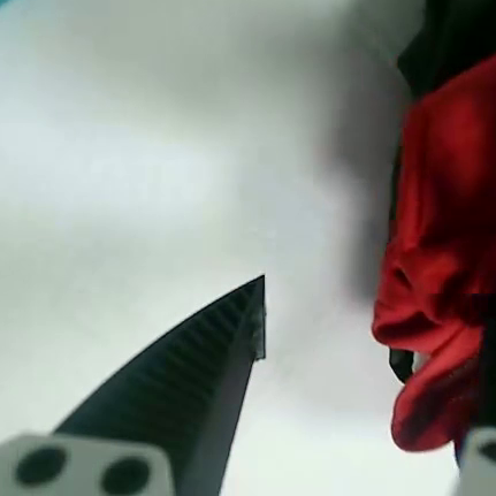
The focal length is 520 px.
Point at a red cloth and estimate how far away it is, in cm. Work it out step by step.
Location: (459, 245)
Endpoints: (426, 449), (487, 60)
Size in the image = √((487 − 426)² + (449 − 60)²) = 394 px
Physical size ≈ 9.4 cm
Distance from the camera = focal length × physical size ÷ size in the image = 520 × 9.4 ÷ 394 = 12.4 cm
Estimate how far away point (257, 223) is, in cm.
16.8
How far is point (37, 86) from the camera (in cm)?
14.9
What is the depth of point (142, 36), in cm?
14.7
